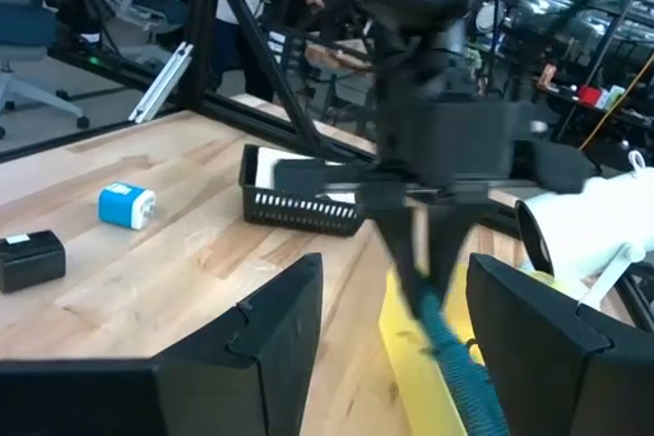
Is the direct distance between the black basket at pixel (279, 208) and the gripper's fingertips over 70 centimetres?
no
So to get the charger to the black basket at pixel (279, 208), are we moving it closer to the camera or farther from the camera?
farther
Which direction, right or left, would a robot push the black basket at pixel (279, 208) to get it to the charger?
left
